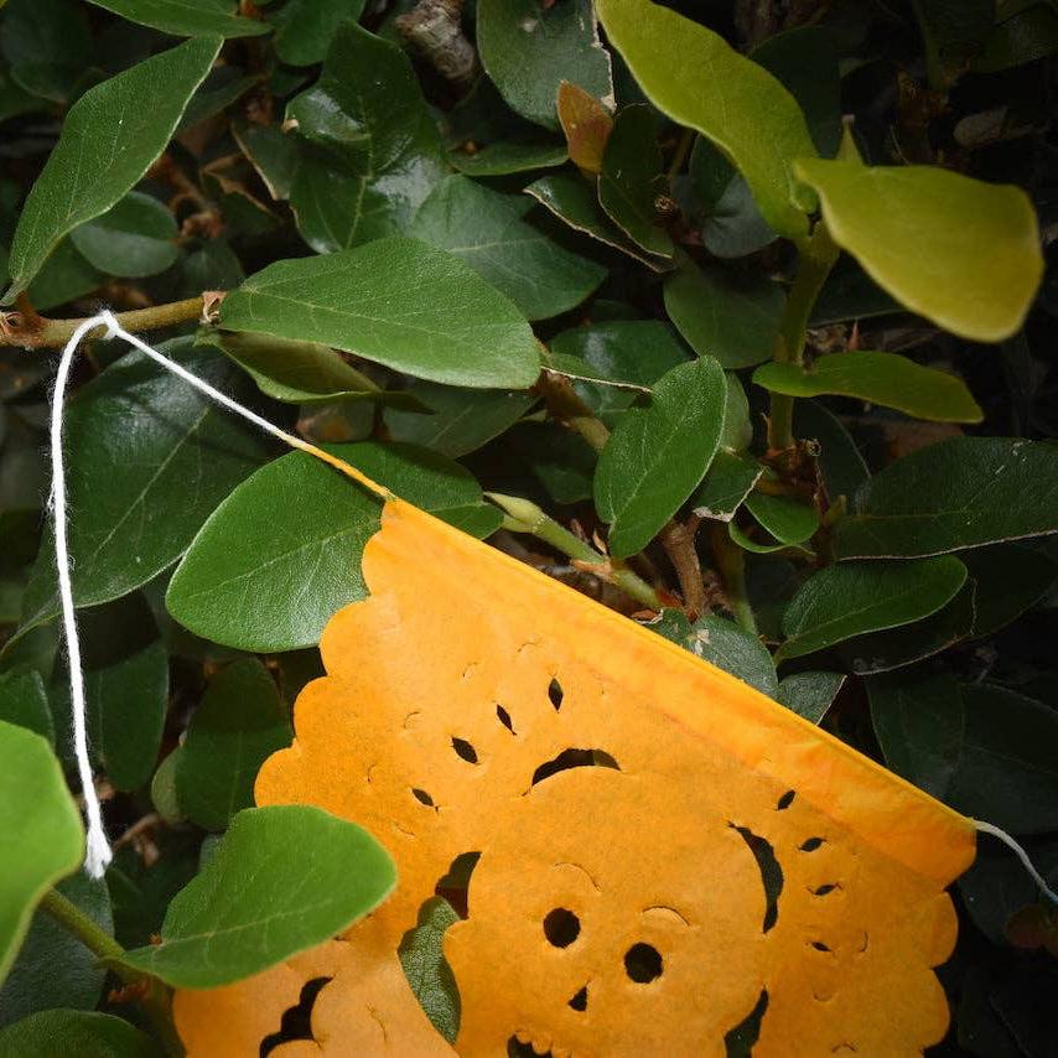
breadth of the leaf stem located at (798, 327) = 0.2 inches
object length the yellow-green leaf located at (935, 240) = 1.9 inches
length (the green leaf located at (394, 312)) = 2.8 inches
